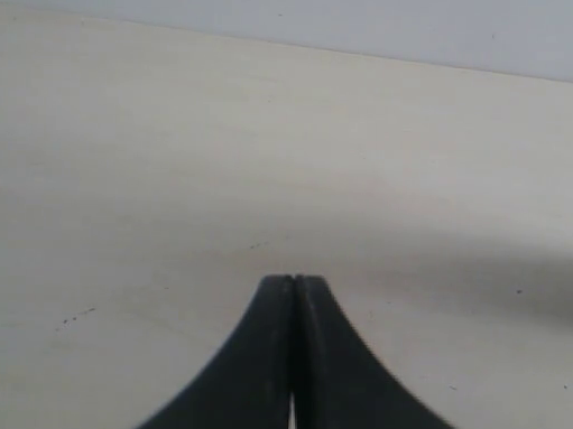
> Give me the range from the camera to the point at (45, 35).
about 619 mm
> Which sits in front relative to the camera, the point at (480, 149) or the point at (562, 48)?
the point at (480, 149)
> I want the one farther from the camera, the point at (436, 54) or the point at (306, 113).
the point at (436, 54)
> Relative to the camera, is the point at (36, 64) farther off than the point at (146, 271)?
yes
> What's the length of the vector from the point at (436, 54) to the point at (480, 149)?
about 195 mm
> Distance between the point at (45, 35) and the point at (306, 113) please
about 319 mm
